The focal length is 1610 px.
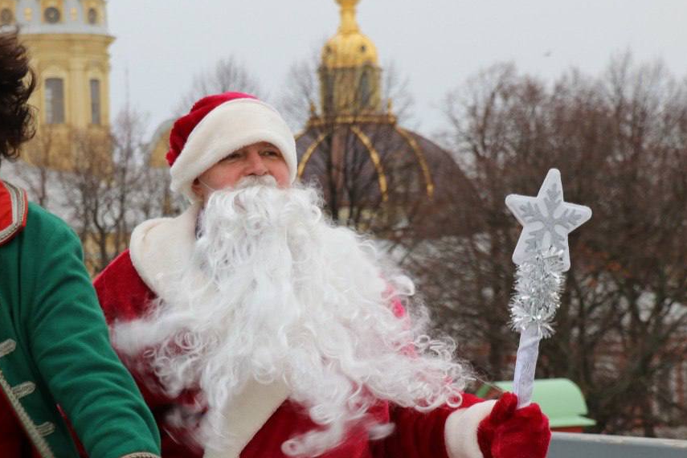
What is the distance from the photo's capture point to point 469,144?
124ft

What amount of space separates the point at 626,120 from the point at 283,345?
34821mm

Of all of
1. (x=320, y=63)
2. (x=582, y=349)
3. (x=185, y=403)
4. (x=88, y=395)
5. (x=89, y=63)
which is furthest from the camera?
(x=89, y=63)

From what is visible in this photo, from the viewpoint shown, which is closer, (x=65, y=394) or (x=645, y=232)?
(x=65, y=394)

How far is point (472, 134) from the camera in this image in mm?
37651

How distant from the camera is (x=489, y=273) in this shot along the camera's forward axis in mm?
32365

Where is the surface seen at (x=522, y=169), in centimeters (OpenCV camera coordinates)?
(383, -126, 3469)

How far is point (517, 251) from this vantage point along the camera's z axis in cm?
326

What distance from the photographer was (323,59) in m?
38.6

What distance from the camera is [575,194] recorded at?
113ft

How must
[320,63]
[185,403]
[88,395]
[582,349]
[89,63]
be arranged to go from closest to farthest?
[88,395] < [185,403] < [582,349] < [320,63] < [89,63]

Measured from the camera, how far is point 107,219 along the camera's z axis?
42.3 m

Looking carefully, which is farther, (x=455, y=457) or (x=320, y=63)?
(x=320, y=63)

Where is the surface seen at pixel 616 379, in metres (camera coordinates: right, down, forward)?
(5.38, 2.97, 31.98)

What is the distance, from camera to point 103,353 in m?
2.80

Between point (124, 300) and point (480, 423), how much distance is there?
2.66 ft

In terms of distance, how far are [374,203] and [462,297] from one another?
5.36 meters

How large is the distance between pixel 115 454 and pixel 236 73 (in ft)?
119

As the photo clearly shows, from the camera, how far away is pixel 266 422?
131 inches

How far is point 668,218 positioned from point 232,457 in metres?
31.6

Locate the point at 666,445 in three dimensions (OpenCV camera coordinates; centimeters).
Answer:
(79, 53, 398)

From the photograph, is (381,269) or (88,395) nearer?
(88,395)

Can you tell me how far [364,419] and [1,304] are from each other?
926 millimetres
